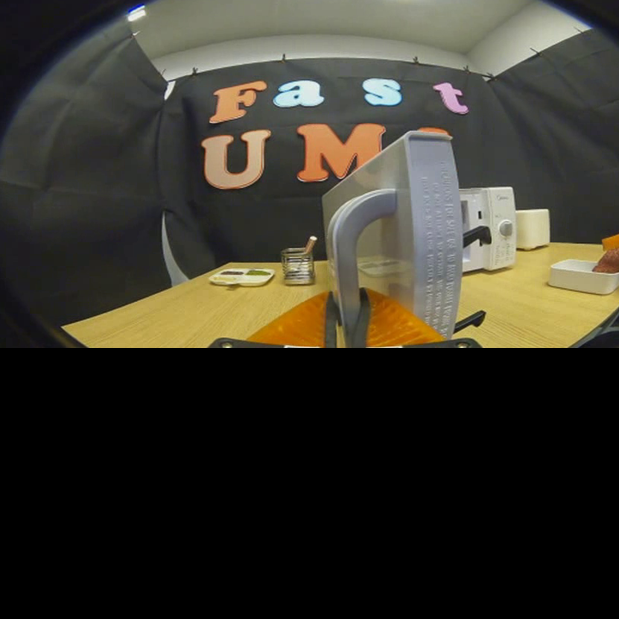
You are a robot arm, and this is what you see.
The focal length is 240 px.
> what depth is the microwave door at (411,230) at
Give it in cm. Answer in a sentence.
The microwave door at (411,230) appears at a camera distance of 11.0cm.
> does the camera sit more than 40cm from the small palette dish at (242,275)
Yes
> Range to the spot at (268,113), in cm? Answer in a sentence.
Relative to the camera, the spot at (268,113) sits at a depth of 107.2cm.
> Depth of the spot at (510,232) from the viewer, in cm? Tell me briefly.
The camera depth at the spot at (510,232) is 36.9cm.
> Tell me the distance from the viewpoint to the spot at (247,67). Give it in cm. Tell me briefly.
From the lens, the spot at (247,67) is about 118.4cm away.
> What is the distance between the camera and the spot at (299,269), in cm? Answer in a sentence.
From where the picture was taken, the spot at (299,269) is about 55.2cm away.
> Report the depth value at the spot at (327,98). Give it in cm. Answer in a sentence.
The camera sees the spot at (327,98) at a depth of 108.6cm.
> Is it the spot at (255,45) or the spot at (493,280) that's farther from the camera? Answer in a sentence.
Seen from the camera, of the spot at (255,45) and the spot at (493,280) the further one is the spot at (255,45).
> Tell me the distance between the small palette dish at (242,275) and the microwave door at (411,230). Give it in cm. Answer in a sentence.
The Euclidean distance from the small palette dish at (242,275) to the microwave door at (411,230) measures 62.6cm.
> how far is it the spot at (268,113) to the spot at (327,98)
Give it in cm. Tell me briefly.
The spot at (268,113) and the spot at (327,98) are 28.7cm apart.
